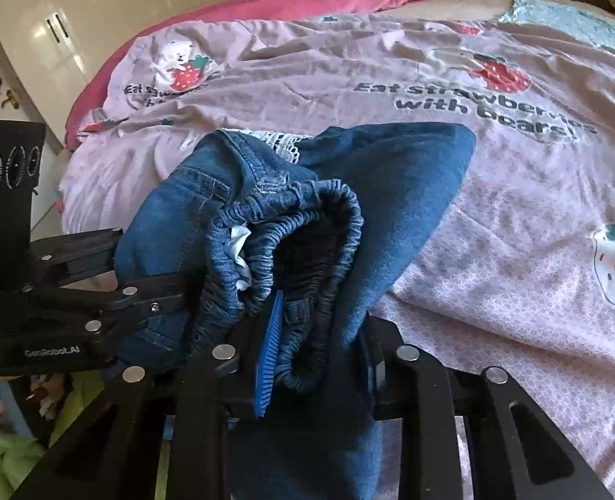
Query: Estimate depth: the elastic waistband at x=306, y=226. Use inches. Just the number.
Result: 4.7
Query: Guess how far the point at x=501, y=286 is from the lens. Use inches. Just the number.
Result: 4.9
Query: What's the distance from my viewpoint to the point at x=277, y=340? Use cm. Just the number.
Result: 10.1
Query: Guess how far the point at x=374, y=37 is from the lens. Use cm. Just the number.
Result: 35.9
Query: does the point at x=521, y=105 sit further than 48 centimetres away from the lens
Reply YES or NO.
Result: NO.
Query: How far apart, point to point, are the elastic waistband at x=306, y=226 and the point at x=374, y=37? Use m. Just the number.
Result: 0.403
